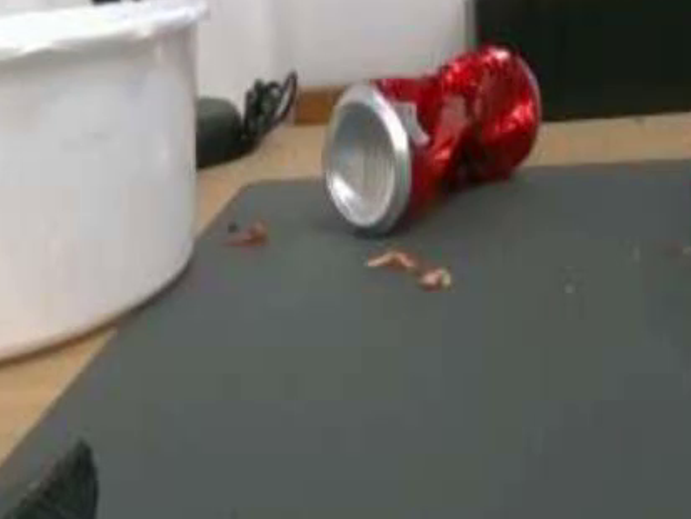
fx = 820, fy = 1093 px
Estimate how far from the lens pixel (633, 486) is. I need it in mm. 216
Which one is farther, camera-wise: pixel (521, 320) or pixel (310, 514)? pixel (521, 320)
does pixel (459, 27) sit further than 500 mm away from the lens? Yes.
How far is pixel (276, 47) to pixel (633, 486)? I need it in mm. 613
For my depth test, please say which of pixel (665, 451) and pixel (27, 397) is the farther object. pixel (27, 397)
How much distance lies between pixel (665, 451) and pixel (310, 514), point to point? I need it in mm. 103
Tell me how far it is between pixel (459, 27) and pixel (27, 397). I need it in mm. 513
